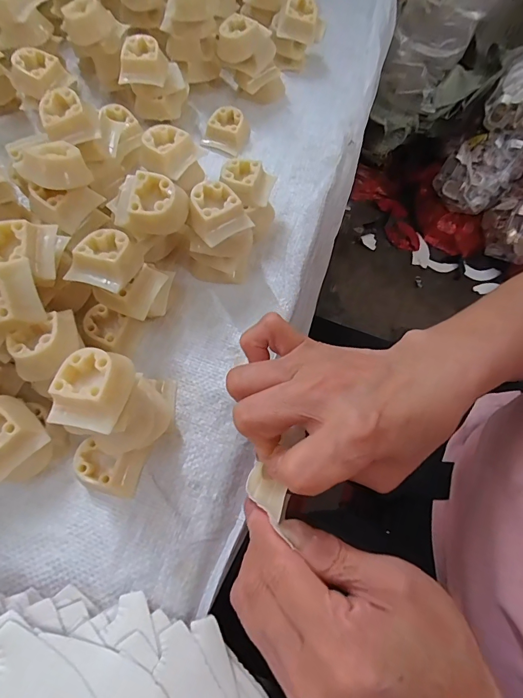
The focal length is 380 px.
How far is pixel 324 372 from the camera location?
0.181 metres

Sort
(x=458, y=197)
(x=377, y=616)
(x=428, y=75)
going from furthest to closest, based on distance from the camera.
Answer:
(x=458, y=197), (x=428, y=75), (x=377, y=616)

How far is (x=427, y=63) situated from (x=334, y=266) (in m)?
0.529

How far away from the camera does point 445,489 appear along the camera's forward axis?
1.032 ft

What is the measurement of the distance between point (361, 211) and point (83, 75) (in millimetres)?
980

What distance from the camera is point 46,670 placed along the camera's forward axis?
0.196 m

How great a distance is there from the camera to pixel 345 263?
1155 mm

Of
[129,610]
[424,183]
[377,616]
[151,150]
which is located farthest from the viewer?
[424,183]

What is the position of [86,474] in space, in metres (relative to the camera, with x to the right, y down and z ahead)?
(-0.111, 0.079, 0.241)

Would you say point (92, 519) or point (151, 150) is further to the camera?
point (151, 150)

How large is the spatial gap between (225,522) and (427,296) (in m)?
1.054

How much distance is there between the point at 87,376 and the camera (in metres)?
0.211

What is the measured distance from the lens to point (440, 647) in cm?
15.1

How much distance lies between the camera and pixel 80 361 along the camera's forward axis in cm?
20.6

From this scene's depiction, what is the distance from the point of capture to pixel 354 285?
1.142 metres

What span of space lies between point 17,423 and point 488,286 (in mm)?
1272

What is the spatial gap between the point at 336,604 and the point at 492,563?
0.146 meters

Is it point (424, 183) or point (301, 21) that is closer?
point (301, 21)

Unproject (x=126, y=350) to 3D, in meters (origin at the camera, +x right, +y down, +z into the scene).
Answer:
(-0.101, 0.001, 0.284)

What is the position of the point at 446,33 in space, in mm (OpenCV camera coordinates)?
(435, -742, 898)

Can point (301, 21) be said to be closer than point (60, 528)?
No

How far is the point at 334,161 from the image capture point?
36.7cm

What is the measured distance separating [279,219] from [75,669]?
1.088ft
